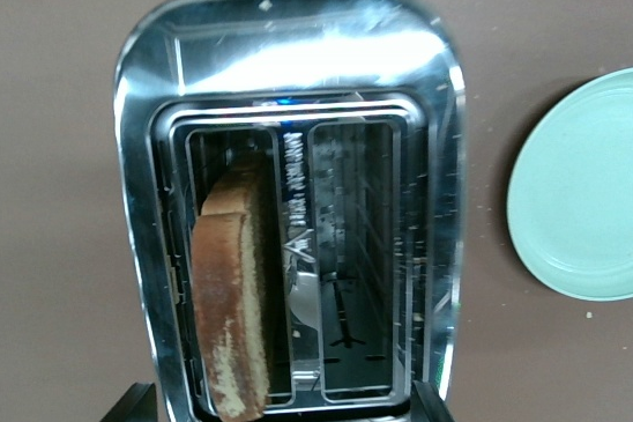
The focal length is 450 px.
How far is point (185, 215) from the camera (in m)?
0.20
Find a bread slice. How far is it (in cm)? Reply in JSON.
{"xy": [229, 245], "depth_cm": 17.2}
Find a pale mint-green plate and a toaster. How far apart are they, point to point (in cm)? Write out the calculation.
Pale mint-green plate: pixel (593, 195), depth ≈ 39.0 cm
Toaster: pixel (334, 81), depth ≈ 18.2 cm
Gap across the image ≈ 23.9 cm
Depth gap = 39.0 − 18.2 = 20.8 cm
Total distance = √(gap across the image² + depth gap²) = √(23.9² + 20.8²) = 31.7 cm
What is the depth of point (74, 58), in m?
0.34
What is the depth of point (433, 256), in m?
0.21
